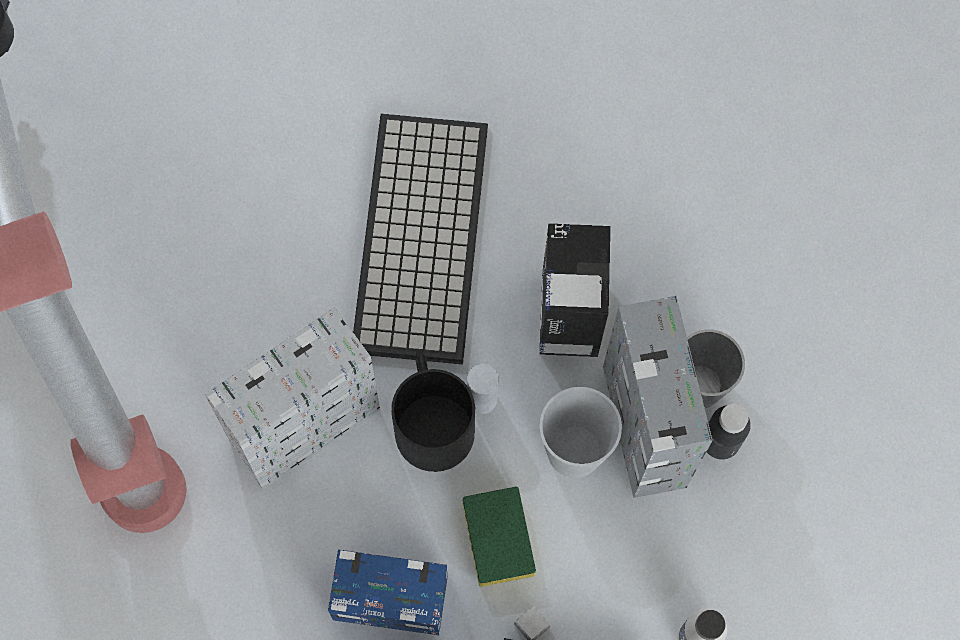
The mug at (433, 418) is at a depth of 2.02 m.
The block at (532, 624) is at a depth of 1.93 m.
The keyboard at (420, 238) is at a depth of 2.08 m.
